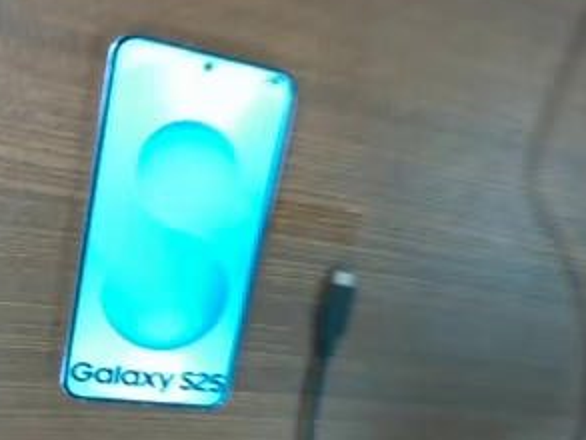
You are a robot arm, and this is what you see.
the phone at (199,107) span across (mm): 69
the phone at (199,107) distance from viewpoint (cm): 24.9
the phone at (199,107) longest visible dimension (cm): 14.5
